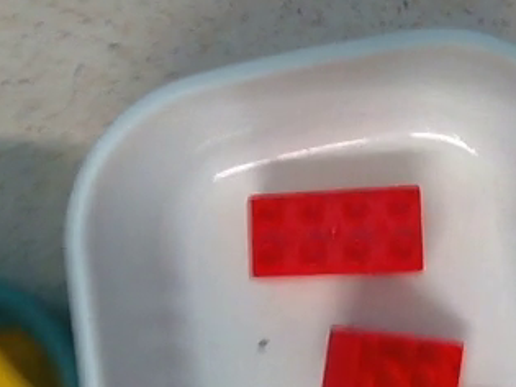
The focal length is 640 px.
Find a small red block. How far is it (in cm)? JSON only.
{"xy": [346, 232], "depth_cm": 23.6}
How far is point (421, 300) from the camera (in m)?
0.248
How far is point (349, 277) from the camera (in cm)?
25.3
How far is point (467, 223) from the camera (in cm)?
24.5
